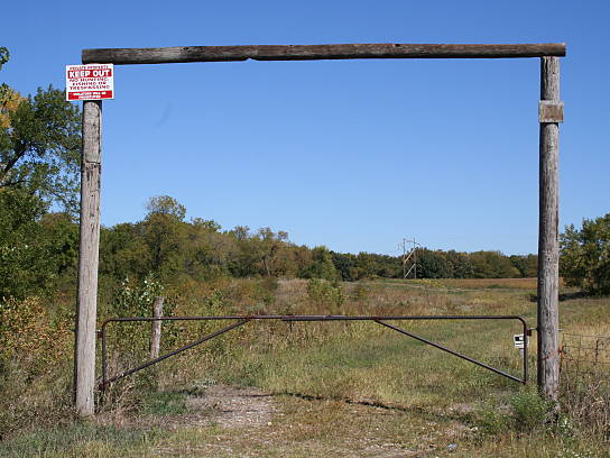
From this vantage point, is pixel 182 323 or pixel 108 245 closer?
pixel 182 323

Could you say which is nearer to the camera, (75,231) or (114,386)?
(114,386)

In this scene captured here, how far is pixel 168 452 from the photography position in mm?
6557

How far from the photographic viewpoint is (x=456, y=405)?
8.73 m

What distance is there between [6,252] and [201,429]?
176 inches

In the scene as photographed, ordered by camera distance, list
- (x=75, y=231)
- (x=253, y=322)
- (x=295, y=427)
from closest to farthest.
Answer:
(x=295, y=427)
(x=253, y=322)
(x=75, y=231)

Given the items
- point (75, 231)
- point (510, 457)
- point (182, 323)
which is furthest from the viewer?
point (75, 231)

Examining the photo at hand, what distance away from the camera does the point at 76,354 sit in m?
7.98

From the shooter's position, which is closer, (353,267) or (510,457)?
(510,457)

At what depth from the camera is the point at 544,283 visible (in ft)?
25.4

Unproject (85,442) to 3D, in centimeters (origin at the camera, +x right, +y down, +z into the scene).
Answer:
(-215, 210, 664)

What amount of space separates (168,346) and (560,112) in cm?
828

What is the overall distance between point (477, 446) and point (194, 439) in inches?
114

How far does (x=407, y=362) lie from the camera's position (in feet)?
41.6

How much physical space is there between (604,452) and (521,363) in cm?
585

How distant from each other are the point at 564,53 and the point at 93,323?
633 centimetres

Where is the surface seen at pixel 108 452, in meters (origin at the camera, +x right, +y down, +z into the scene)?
(-1.82, 2.07, 6.24)

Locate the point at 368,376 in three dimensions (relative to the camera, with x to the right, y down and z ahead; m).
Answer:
(0.99, 2.31, 10.59)

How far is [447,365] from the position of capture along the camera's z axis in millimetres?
11965

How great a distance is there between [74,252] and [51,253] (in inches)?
380

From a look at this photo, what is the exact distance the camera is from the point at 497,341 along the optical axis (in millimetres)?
16601

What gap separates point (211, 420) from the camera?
8.07 m

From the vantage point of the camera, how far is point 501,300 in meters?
42.5
